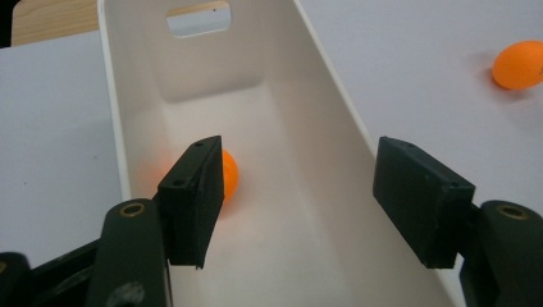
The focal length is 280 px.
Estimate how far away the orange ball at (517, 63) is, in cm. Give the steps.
Actual size: about 3.8 cm
Endpoints: (517, 42), (517, 88)
Apparent size = 88 - 42 = 46 px
Depth = focal length * actual size / apparent size = 280 * 3.8 / 46 = 23.1 cm
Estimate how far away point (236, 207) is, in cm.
19.3
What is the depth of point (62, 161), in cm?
20.6
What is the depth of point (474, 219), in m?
0.068
